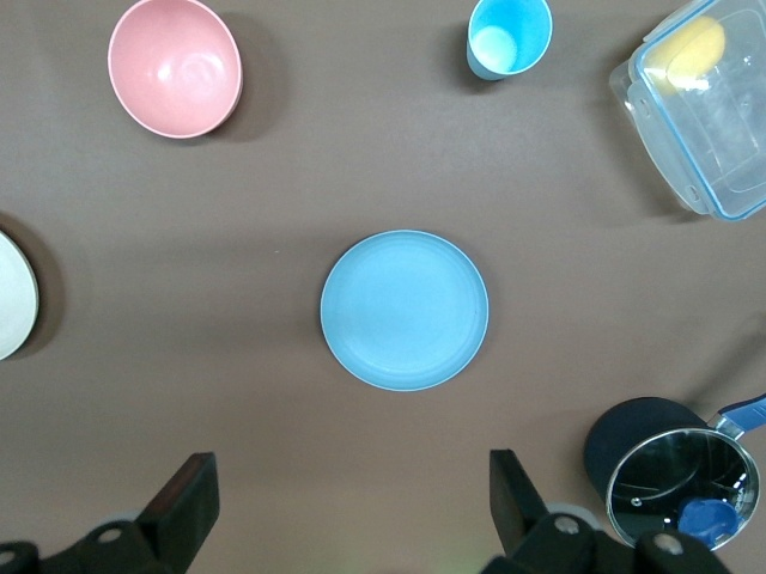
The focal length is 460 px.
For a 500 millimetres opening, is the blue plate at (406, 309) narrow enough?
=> yes
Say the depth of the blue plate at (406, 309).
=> 572 millimetres
